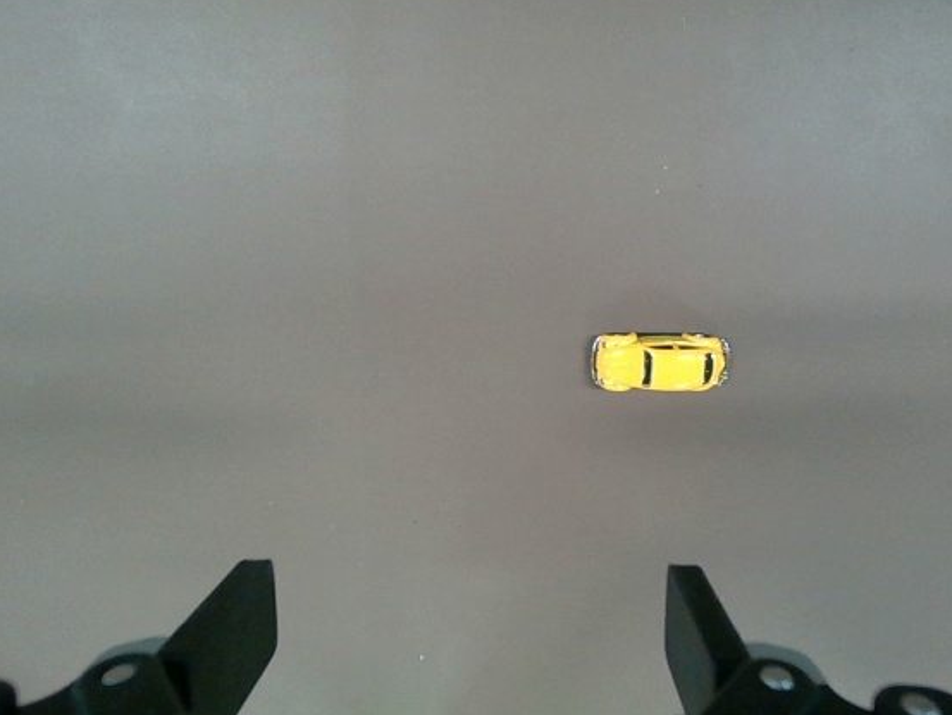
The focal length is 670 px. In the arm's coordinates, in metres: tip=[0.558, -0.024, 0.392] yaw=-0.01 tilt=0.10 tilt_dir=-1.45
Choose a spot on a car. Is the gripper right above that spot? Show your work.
Car: pixel (691, 360)
Spot straight below the gripper: (496, 307)
Offset right in the picture ≈ 0.154 m
Offset up in the picture ≈ -0.038 m
Picture right, in the arm's axes = (cos(yaw), sin(yaw)) = (cos(-0.01), sin(-0.01)) = (1.000, -0.010)
Picture up, in the arm's axes = (-sin(yaw), cos(yaw)) = (0.010, 1.000)
Move = offset right * picture right + offset up * picture up = 0.154 * (1.000, -0.010) + (-0.038) * (0.010, 1.000) = (0.154, -0.040) m
Goal = tip + move = (0.558, -0.024) + (0.154, -0.040) = (0.712, -0.064) m
Distance to move = sqrt(0.154^2 + (-0.040)^2) = 0.159 m
Lined up (within 0.02 m)? 0.159 >= 0.02, so no
